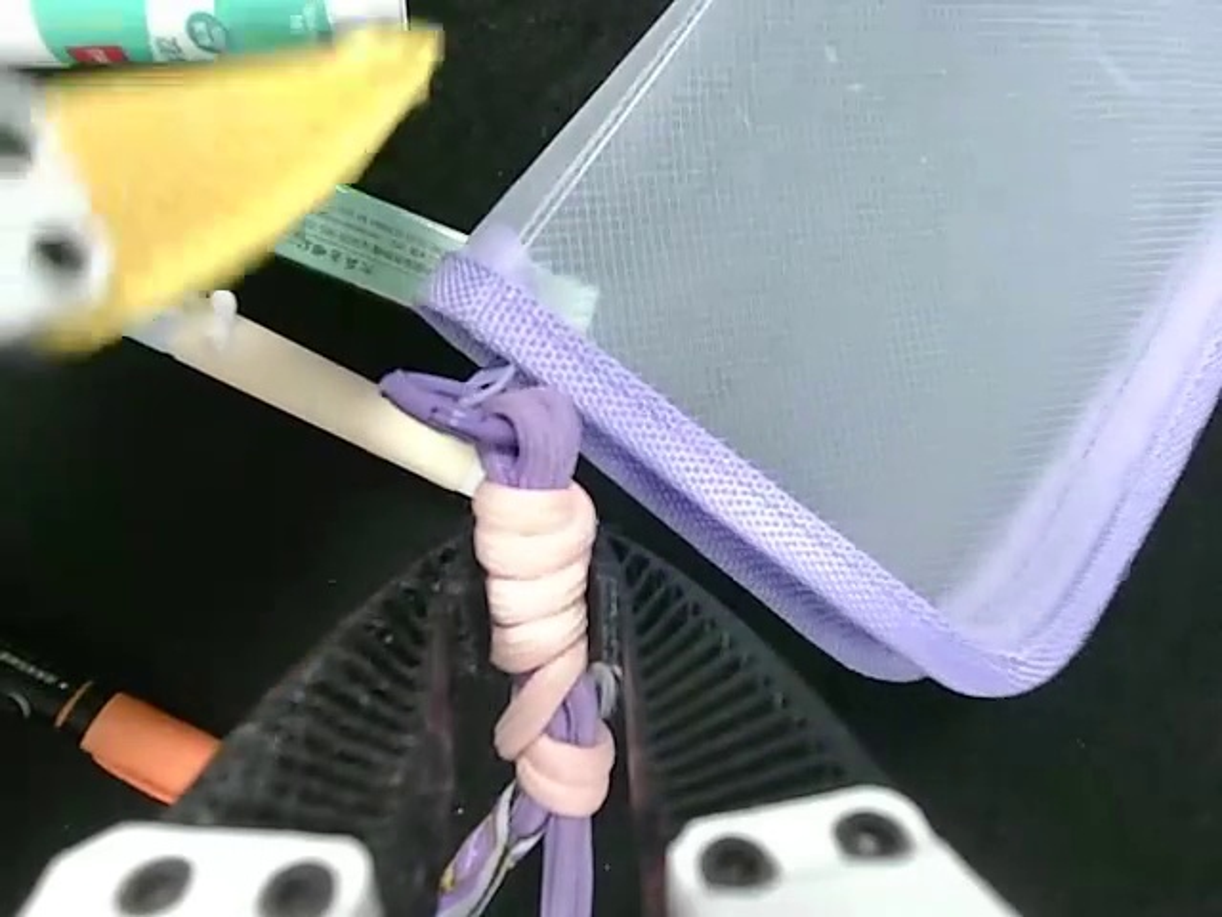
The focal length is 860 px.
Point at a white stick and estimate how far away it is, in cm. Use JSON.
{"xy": [249, 358], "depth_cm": 16.0}
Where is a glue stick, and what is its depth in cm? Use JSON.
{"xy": [44, 33], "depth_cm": 15.0}
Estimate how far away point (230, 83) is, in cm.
10.8
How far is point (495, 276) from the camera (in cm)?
14.2
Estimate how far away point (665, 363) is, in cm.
18.1
